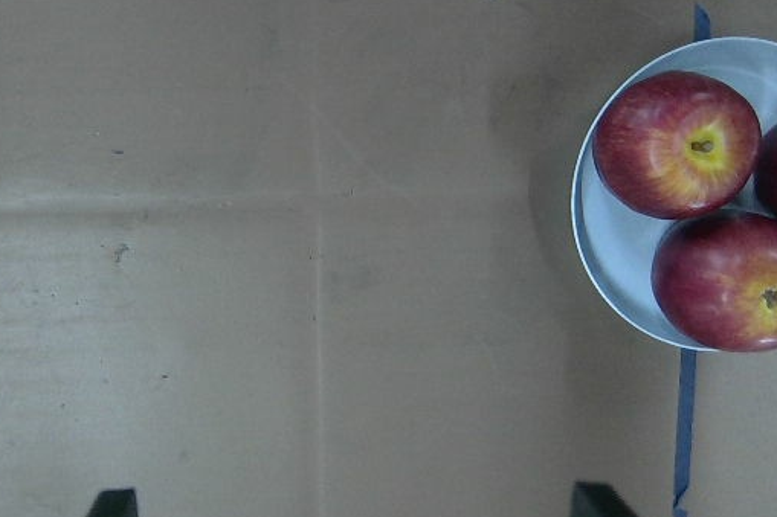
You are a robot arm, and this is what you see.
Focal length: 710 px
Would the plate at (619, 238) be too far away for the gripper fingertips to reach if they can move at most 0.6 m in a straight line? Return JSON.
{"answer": false}
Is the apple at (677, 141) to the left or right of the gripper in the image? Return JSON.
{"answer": "right"}
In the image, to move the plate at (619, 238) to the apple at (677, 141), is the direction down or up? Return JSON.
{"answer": "up"}
